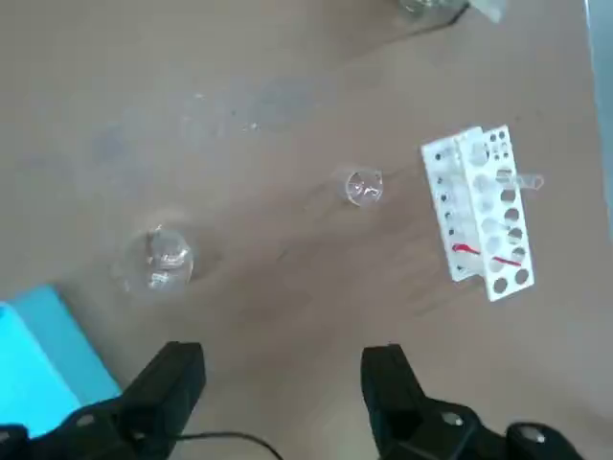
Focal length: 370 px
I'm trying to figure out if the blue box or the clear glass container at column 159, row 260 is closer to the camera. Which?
the blue box
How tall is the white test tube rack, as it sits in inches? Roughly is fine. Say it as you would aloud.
four inches
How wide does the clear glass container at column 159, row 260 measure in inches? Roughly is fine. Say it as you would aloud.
four inches
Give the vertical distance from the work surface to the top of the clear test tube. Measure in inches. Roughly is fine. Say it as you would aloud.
six inches
